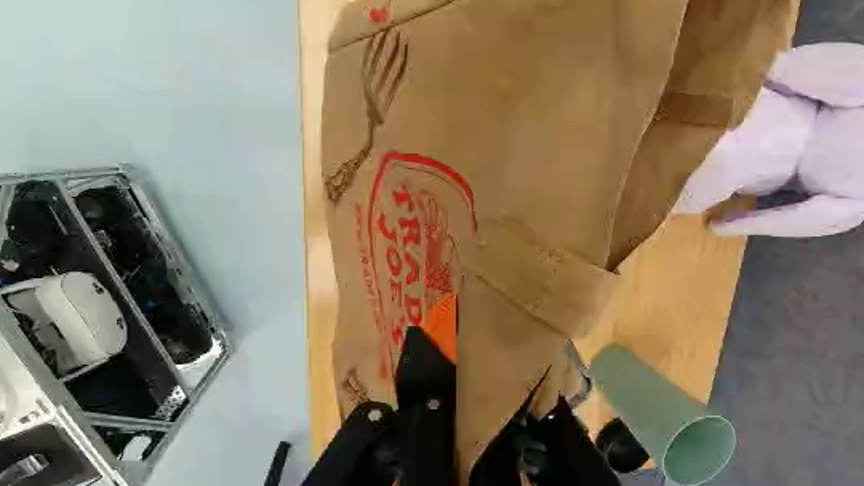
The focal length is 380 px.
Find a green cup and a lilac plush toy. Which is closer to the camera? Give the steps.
Green cup: at (690, 440), depth ≈ 43.8 cm
Lilac plush toy: at (836, 131), depth ≈ 36.9 cm
Comparison: 36.9 < 43.8
Closer to the camera: lilac plush toy
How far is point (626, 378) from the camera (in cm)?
48.7
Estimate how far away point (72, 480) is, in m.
0.616
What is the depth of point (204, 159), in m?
1.001
